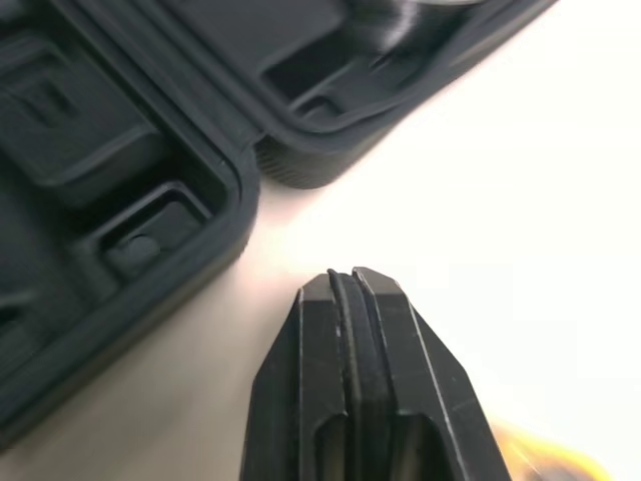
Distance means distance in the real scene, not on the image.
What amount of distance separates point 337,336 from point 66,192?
83 mm

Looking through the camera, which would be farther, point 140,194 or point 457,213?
point 457,213

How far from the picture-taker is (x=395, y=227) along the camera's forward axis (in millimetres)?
125

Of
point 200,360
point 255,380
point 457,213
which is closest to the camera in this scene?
point 255,380

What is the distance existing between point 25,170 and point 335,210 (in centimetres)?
8.5

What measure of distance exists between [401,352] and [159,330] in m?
0.07

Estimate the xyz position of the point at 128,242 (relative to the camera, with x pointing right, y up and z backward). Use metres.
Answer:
(-0.049, 0.000, -0.101)

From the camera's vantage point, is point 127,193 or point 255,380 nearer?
point 255,380

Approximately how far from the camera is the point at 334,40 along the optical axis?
0.436ft

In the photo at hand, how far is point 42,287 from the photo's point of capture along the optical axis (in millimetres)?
94

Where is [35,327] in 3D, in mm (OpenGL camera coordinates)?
(-65, -19, -89)

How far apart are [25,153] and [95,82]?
0.03 metres

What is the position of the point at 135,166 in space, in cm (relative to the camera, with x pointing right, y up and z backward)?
(-5.0, 2.0, -10.5)

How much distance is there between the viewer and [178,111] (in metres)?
0.10

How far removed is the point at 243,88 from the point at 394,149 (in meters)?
0.05

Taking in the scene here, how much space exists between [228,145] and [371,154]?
0.05 meters

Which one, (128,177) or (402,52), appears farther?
(402,52)

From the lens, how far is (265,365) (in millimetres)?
65

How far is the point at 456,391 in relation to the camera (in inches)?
2.38

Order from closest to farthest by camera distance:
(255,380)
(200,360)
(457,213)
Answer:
1. (255,380)
2. (200,360)
3. (457,213)

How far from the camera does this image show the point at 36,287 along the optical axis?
93 mm

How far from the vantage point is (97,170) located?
10.4 cm

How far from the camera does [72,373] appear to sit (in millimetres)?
76
